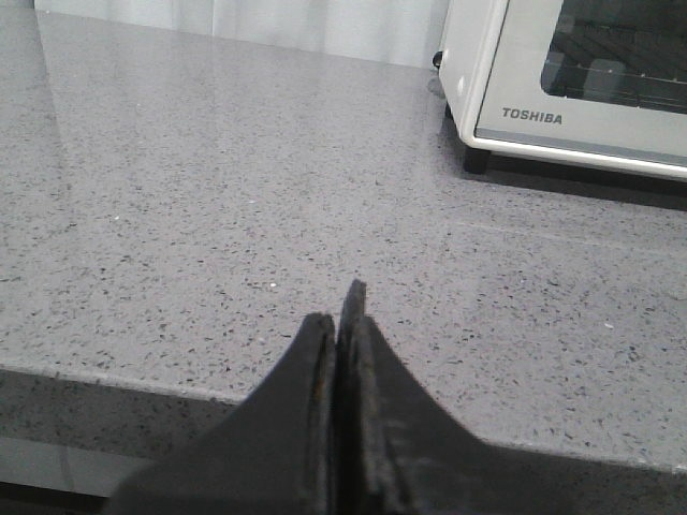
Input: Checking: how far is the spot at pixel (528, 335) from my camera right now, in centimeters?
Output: I'd say 23.4 cm.
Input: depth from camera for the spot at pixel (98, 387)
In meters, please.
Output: It's roughly 0.184 m from the lens.
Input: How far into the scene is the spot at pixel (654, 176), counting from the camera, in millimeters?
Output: That's 351 mm.
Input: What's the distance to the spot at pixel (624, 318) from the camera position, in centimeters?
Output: It's 25.5 cm away.
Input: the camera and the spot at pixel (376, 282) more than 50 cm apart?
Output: No.
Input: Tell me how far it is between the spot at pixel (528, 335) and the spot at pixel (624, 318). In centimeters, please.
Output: They're about 5.7 cm apart.
